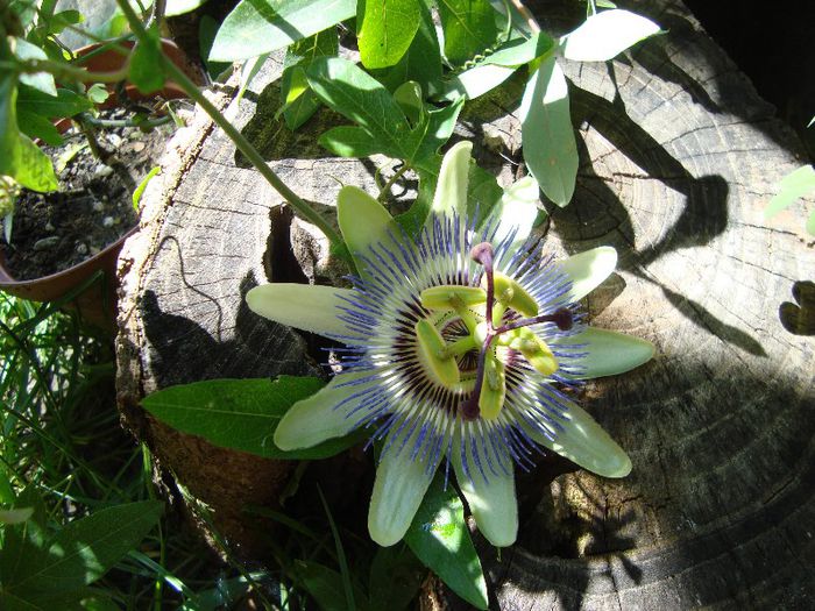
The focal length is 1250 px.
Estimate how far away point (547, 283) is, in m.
0.277
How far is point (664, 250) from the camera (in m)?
0.310
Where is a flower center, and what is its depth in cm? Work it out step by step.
Pixel: (482, 335)
Edges: (459, 410), (491, 247)
Size in the image = sqrt((491 - 459)**2 + (410 - 247)**2) = 166 px
Physical size ~ 3.6 cm
Distance from the camera = focal length * physical size / size in the image = 1250 * 3.6 / 166 = 27.1 cm
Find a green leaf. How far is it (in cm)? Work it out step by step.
Pixel: (240, 413)
Edges: (142, 402), (359, 437)
Size in the image = sqrt((359 - 142)**2 + (437 - 402)**2) = 220 px
Physical size ~ 4.7 cm
Distance from the camera = focal length * physical size / size in the image = 1250 * 4.7 / 220 = 26.7 cm
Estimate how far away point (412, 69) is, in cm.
30.9
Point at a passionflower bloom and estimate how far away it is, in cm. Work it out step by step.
Pixel: (456, 352)
Edges: (348, 187), (516, 533)
Size in the image = sqrt((516 - 348)**2 + (533 - 187)**2) = 385 px
Physical size ~ 8.4 cm
Distance from the camera = focal length * physical size / size in the image = 1250 * 8.4 / 385 = 27.3 cm
